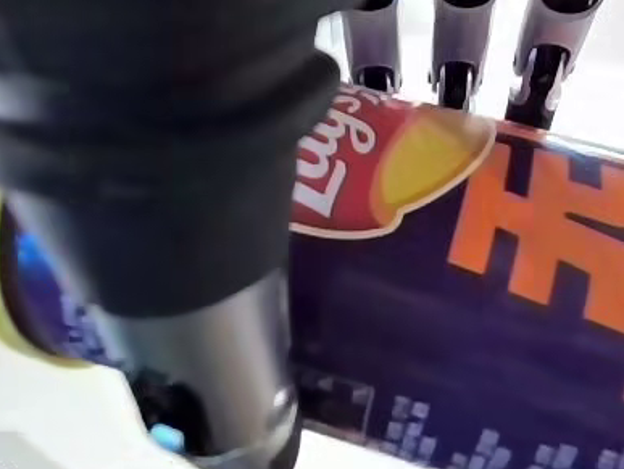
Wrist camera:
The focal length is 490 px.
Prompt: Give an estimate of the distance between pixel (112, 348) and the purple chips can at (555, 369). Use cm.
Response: 7cm

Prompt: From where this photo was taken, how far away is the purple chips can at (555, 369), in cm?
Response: 8cm

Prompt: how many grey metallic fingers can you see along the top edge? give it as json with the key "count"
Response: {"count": 3}

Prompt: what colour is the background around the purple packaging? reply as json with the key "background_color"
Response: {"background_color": "white"}

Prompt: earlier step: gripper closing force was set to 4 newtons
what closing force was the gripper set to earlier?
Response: 4 newtons

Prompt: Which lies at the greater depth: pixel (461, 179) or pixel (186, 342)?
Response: pixel (461, 179)

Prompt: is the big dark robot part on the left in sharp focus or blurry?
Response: blurry

